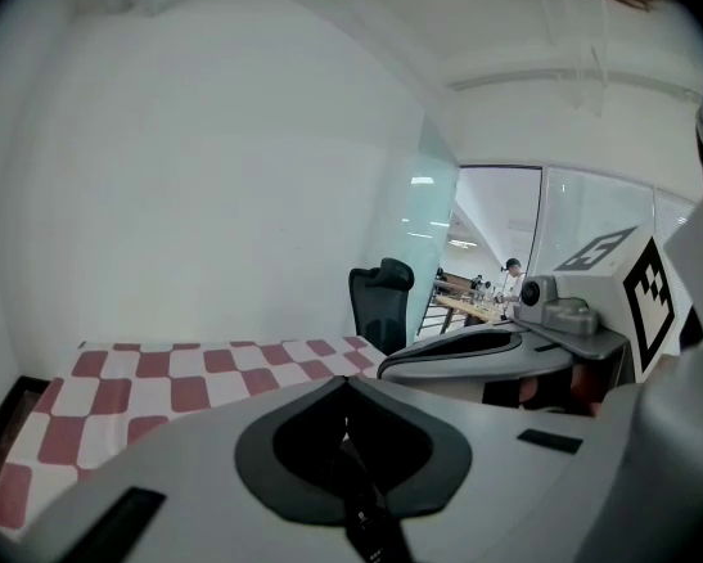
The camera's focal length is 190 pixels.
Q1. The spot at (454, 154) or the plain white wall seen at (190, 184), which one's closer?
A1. The plain white wall seen at (190, 184)

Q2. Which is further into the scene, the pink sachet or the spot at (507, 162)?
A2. Pink sachet not visible

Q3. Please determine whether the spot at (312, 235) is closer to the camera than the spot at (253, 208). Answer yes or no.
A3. No

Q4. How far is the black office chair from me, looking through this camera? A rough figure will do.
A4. 1078mm

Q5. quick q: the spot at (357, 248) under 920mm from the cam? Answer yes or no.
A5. No

